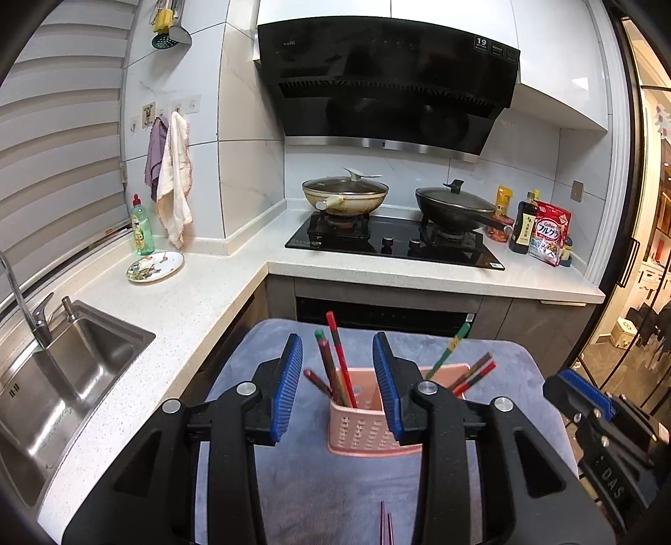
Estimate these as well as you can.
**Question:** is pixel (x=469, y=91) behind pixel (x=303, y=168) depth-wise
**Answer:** no

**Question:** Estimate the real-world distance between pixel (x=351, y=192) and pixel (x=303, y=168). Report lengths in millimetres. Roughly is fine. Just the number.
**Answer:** 466

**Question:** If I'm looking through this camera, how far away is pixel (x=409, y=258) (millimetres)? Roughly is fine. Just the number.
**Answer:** 799

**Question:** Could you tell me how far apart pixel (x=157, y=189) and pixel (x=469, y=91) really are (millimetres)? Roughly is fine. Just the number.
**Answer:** 1068

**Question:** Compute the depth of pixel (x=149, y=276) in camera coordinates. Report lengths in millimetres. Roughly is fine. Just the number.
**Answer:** 609

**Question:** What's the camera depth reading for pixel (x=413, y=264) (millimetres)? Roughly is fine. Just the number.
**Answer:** 769

